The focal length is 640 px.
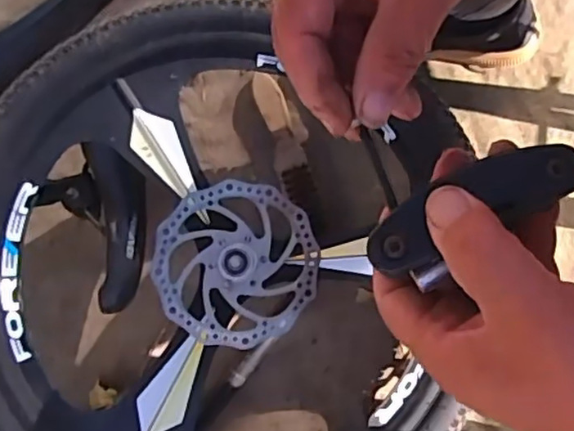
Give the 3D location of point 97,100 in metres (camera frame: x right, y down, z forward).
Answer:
(-0.183, -0.113, 0.637)

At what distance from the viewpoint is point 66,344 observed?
778 mm

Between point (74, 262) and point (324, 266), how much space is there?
0.333 metres

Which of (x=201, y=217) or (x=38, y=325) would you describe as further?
(x=38, y=325)

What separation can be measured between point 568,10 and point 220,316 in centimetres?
53.4

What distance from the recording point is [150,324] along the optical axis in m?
0.765

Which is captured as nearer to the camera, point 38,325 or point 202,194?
point 202,194

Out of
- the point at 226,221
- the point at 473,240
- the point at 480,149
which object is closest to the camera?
the point at 473,240

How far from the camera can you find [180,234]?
1.982 feet

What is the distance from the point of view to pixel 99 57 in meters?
0.631

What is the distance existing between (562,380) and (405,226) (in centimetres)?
7.6

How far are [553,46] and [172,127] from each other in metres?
0.453

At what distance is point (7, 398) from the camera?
58.9 cm

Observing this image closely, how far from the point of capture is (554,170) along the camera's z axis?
229 millimetres

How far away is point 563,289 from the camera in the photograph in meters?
0.215

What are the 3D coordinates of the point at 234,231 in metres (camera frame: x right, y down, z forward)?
(-0.048, 0.015, 0.607)

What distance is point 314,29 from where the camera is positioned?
24.8cm

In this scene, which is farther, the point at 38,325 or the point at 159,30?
the point at 38,325

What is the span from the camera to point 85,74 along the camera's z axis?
24.83 inches

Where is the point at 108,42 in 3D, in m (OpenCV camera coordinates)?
(-0.172, -0.169, 0.631)

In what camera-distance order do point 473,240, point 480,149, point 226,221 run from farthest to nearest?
point 480,149 > point 226,221 > point 473,240

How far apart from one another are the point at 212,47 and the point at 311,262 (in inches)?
9.47

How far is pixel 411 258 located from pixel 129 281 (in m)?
0.468
